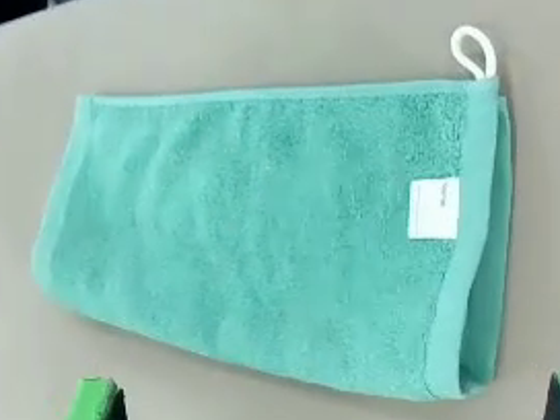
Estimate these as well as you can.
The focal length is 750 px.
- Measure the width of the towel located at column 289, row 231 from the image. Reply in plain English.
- It measures about 173mm.
